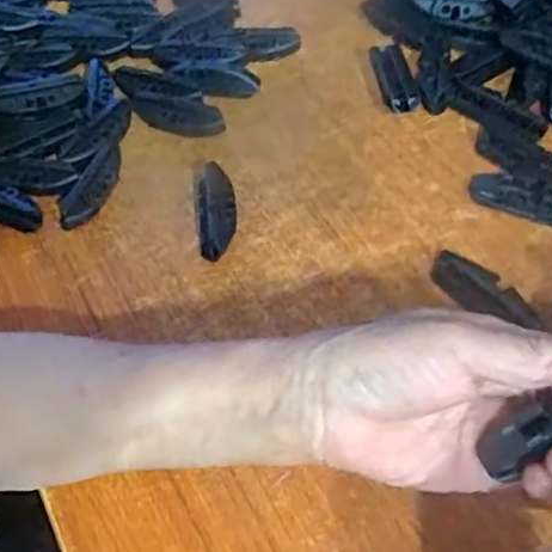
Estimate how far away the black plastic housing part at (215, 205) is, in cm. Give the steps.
Edges: (208, 161), (216, 261)
Actual size ≈ 6.5 cm
Apparent size = sqrt((216 - 208)^2 + (261 - 161)^2) = 100 px
Focal length ≈ 690 px
Depth = focal length * actual size / apparent size = 690 * 6.5 / 100 = 44.9 cm
